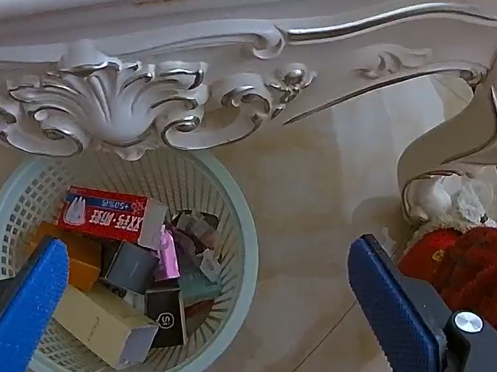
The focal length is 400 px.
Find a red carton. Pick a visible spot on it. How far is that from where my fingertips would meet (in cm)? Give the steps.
Where the fingertips would meet: at (213, 242), depth ≈ 12.9 cm
Red carton: at (104, 211), depth ≈ 37.3 cm
Ahead = object depth - fingertip depth = 37.3 - 12.9 = 24.4 cm
Right of the fingertips ≈ -10.3 cm
Down from the fingertips ≈ 4.0 cm
Distance = √(ahead² + right² + down²) = √(24.4² + (-10.3)² + 4.0²) = 26.8 cm
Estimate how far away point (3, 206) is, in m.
0.341
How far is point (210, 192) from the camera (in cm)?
36.9
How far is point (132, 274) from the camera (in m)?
0.334
